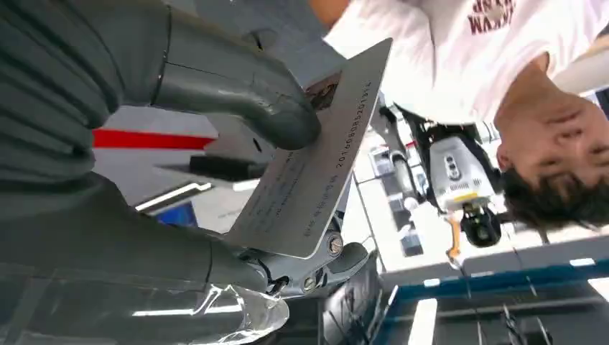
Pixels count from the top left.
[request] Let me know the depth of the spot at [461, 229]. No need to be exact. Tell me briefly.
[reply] Close to 6 feet.
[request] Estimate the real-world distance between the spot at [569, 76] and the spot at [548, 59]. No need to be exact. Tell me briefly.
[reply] My estimate is 7 feet.
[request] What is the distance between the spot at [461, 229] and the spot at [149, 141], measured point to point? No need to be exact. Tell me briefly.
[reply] My estimate is 5 feet.
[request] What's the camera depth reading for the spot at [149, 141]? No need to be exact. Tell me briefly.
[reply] Approximately 3 feet.
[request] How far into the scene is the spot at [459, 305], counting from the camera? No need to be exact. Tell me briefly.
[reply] Roughly 12 feet from the viewpoint.
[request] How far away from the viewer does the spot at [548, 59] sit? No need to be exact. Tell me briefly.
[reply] It's 2 feet away.
